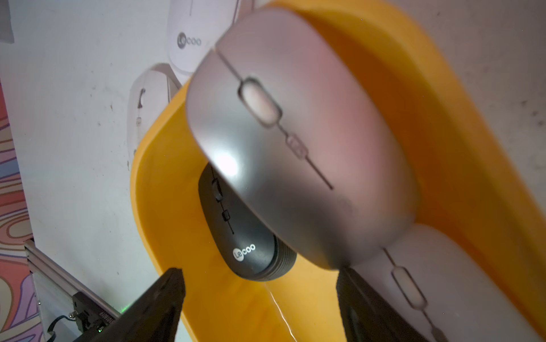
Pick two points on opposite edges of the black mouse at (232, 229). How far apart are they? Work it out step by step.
Physical size: about 8.8 cm
Endpoints: (199, 195), (278, 276)
Apparent size = sqrt((278 - 199)^2 + (276 - 195)^2) = 113 px
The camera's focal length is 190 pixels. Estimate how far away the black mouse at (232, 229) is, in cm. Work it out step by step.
Distance from the camera = focal length * physical size / apparent size = 190 * 8.8 / 113 = 14.8 cm
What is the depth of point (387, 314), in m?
0.065
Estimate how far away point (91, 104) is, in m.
0.238
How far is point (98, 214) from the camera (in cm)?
27.9
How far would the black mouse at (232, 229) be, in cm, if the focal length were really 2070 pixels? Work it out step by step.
Distance from the camera = focal length * physical size / apparent size = 2070 * 8.8 / 113 = 161.2 cm
